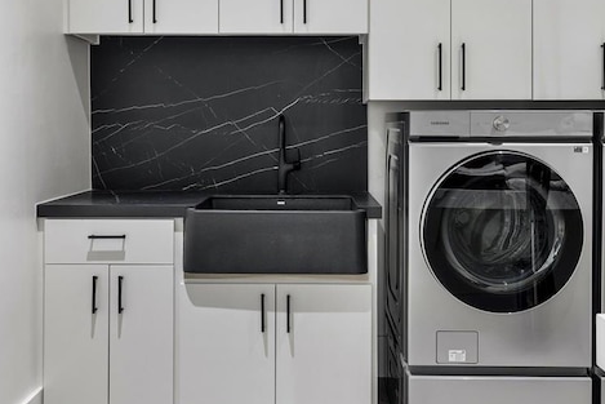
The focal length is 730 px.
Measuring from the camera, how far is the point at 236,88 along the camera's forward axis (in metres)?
3.31

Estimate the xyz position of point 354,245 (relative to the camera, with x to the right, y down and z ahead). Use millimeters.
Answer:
(183, 156, 2600)

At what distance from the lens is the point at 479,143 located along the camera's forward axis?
2531mm

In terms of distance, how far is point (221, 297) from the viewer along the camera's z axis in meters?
2.70

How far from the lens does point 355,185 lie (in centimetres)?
333

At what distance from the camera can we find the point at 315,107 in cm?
332

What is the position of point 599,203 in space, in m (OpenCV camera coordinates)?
(1.04, 0.00, 2.56)

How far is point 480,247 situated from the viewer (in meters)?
2.55

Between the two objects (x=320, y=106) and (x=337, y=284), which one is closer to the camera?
(x=337, y=284)

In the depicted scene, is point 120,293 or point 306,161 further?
point 306,161

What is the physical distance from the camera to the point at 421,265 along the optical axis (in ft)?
8.42

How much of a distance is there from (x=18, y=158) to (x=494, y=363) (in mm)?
1808

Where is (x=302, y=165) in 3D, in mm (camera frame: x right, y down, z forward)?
(0, -166, 3338)

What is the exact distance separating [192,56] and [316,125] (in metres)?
0.65

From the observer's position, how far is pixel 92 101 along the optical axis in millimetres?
3308

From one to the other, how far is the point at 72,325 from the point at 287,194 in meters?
1.06

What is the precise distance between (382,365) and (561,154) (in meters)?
1.41

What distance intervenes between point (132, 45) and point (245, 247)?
124 cm

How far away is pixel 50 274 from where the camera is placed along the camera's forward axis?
2685 millimetres

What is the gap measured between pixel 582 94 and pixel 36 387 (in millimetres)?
2379
